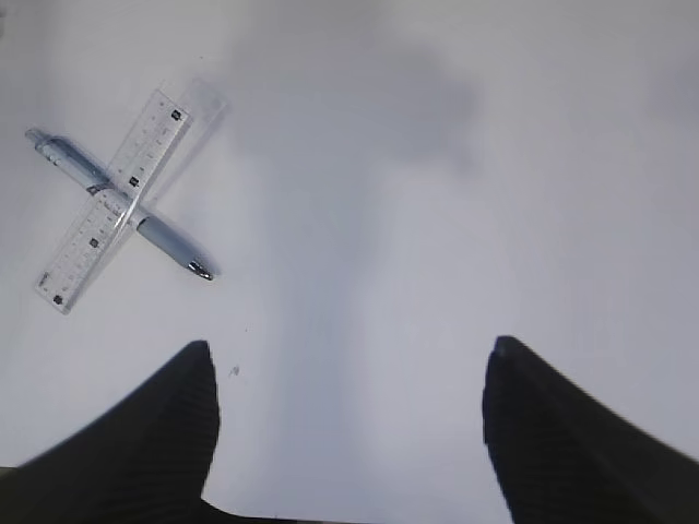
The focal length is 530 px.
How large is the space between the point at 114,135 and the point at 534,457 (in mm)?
323

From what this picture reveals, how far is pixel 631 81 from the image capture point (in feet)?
0.979

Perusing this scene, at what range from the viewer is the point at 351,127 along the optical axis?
32.0 centimetres

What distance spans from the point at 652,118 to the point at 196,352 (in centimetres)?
28.9

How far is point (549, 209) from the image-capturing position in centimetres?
31.0

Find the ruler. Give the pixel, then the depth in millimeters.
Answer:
(120, 202), 333 millimeters

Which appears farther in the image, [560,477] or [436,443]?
[436,443]

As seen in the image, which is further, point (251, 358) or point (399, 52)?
point (251, 358)

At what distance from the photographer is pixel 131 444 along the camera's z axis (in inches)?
3.08

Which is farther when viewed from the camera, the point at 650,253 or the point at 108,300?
the point at 108,300

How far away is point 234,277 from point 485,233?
157 millimetres

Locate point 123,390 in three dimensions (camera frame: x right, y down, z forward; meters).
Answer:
(-0.149, 0.098, 0.353)

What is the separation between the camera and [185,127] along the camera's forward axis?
1.036 feet

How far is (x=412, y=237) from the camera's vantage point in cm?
32.1

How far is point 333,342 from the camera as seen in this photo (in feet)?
1.092

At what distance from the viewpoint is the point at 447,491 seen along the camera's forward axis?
1.090 feet

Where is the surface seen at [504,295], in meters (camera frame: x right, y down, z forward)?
(0.090, 0.032, 0.317)

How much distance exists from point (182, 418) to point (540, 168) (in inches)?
10.35
